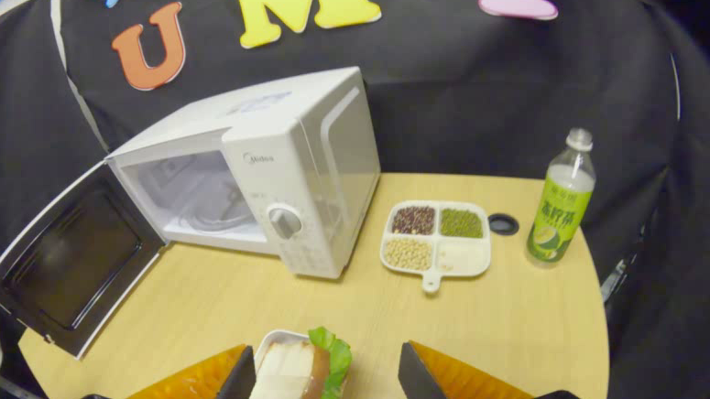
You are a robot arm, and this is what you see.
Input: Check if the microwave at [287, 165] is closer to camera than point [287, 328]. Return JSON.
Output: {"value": true}
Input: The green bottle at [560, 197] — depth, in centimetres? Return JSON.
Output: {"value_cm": 27.3}
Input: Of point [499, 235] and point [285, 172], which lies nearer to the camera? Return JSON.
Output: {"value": "point [285, 172]"}
